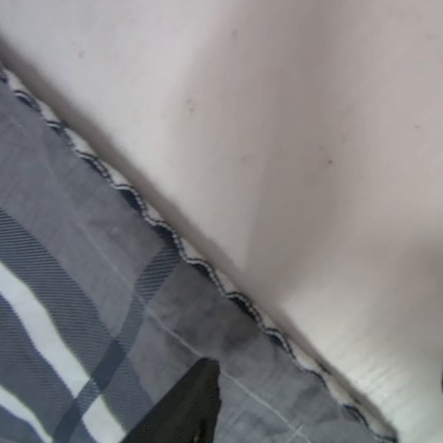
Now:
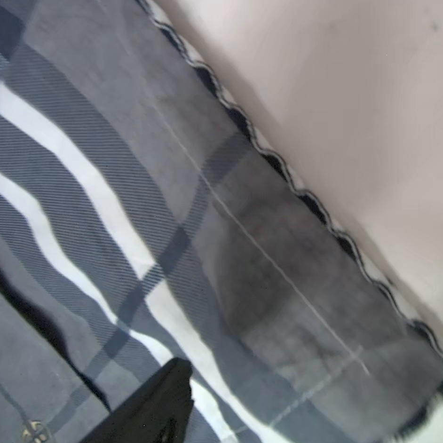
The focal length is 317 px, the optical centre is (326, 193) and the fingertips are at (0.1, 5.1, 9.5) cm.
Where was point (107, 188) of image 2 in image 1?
[37, 304]
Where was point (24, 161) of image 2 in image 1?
out of view
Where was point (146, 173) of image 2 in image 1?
[78, 287]
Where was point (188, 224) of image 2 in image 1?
[123, 337]
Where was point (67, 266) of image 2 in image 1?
out of view
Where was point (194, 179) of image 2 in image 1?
[127, 295]
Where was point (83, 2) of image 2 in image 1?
[5, 128]
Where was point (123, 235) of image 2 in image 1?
[55, 352]
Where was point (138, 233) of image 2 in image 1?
[70, 349]
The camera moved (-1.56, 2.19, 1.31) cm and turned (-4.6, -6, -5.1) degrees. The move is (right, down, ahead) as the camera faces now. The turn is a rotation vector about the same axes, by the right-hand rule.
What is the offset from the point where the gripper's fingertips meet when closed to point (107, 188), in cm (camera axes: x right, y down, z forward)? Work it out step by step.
Match in image 1: (37, 304)
Lens distortion: small, but non-square pixels can throw off triangulation
Depth by eye ≈ 11.6 cm
Right of the camera = (x − centre x) × depth / focal length = (107 − 326) × 11.6 / 317 = -8.0 cm
Down from the camera = (y − centre y) × depth / focal length = (188 − 193) × 11.6 / 317 = -0.2 cm
From the fingertips = (right, down, depth) − fingertips = (-8.0, -0.2, 11.6) − (0.1, 5.1, 9.5) = (-8.1, -5.3, 2.1) cm
Between the fingers? no
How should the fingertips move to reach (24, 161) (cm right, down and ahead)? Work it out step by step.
Match in image 1: out of view, so can't triangulate
Depth by eye ≈ 12.7 cm
Right of the camera = (x − centre x) × depth / focal length = (24 − 326) × 12.7 / 317 = -12.1 cm
Down from the camera = (y − centre y) × depth / focal length = (161 − 193) × 12.7 / 317 = -1.3 cm
From the fingertips = (right, down, depth) − fingertips = (-12.1, -1.3, 12.7) − (0.1, 5.1, 9.5) = (-12.2, -6.4, 3.2) cm
Between the fingers? no
